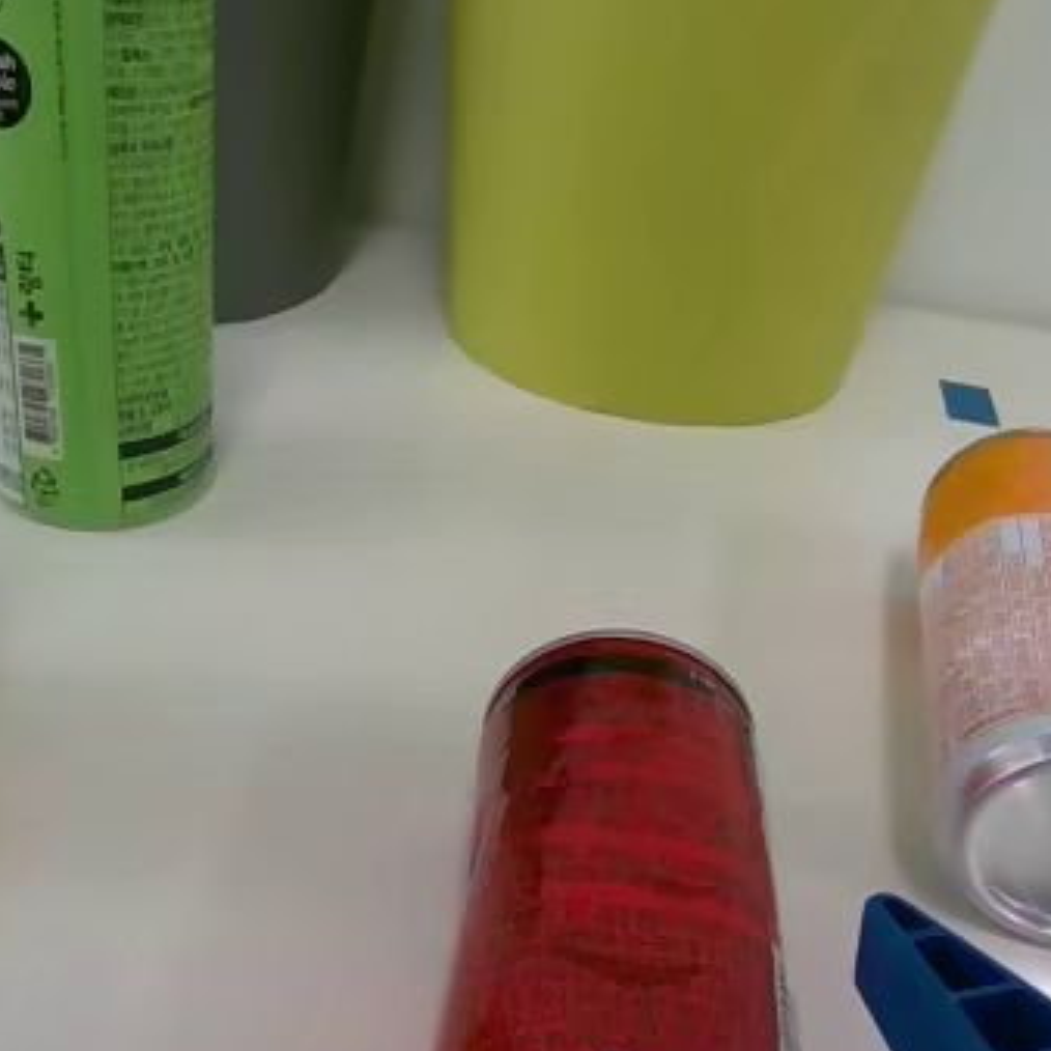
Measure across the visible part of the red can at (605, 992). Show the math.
Physical size ~ 4.7 cm
Edge pixels: (452, 967), (793, 1023)
Size in pixels = sqrt((793 - 452)**2 + (1023 - 967)**2) = 346 px
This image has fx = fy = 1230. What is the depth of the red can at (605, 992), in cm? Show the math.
Depth = focal length * physical size / size in pixels = 1230 * 4.7 / 346 = 16.7 cm
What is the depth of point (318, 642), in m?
0.30
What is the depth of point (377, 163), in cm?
55.8
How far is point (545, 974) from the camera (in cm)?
16.1
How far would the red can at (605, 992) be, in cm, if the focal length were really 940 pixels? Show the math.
Depth = focal length * physical size / size in pixels = 940 * 4.7 / 346 = 12.8 cm
